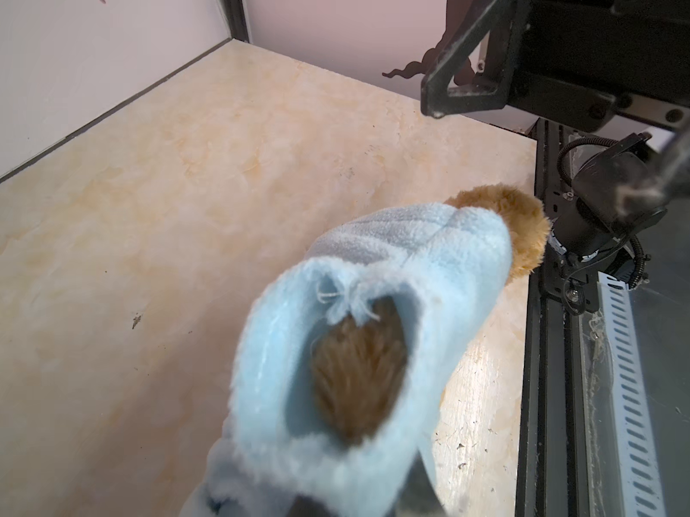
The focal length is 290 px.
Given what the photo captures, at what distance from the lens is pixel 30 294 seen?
13.31 inches

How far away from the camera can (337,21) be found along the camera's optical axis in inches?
24.07

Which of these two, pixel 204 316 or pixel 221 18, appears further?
pixel 221 18

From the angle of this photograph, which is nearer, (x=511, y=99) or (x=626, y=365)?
(x=511, y=99)

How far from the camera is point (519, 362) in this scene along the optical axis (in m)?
0.323

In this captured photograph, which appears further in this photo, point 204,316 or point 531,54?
point 204,316

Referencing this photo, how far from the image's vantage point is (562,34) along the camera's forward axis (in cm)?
13.0

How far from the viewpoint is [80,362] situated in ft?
1.000

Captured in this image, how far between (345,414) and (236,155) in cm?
47.5

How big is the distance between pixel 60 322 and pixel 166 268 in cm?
10.5

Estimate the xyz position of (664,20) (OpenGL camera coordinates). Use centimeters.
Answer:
(12.4, 8.7, -10.1)

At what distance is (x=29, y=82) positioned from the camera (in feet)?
1.443

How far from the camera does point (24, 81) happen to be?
1.430ft

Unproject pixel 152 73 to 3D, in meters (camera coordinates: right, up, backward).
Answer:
(-0.374, 0.337, -0.573)

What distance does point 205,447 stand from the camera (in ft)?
0.897

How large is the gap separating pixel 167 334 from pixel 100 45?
1.629 feet

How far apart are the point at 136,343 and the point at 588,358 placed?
498mm

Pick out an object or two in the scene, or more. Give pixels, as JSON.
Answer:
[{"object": "furry limb", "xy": [513, 224]}]
